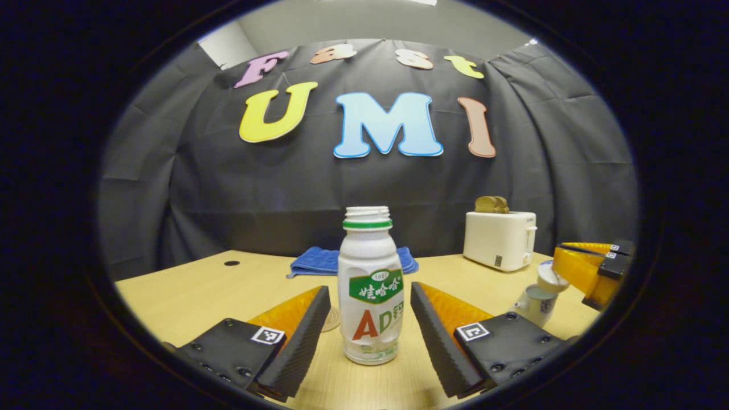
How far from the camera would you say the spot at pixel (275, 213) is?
Estimated at 22.9 inches.
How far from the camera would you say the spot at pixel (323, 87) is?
Estimated at 23.0 inches.
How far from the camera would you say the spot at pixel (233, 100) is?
Estimated at 21.6 inches.
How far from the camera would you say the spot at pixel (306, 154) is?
Estimated at 22.8 inches.
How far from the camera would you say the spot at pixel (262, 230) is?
Estimated at 23.5 inches.
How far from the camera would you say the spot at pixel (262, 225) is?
Estimated at 23.3 inches.
